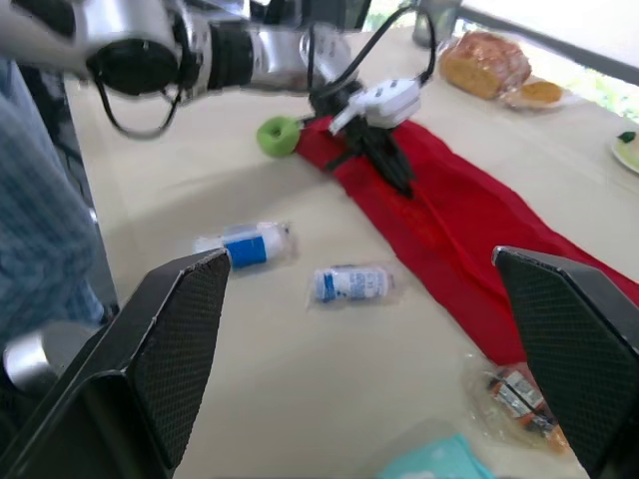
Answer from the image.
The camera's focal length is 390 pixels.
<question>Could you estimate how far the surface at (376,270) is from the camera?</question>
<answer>The surface at (376,270) lies at roughly 34.5 centimeters from the camera.</answer>
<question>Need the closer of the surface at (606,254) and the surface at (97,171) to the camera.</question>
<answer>Of the surface at (606,254) and the surface at (97,171), the camera is closer to the surface at (606,254).</answer>
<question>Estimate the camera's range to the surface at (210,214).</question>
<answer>The surface at (210,214) appears at a camera distance of 42.3 centimeters.</answer>
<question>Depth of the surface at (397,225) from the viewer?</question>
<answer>In this image, the depth of the surface at (397,225) is roughly 41.4 centimeters.</answer>
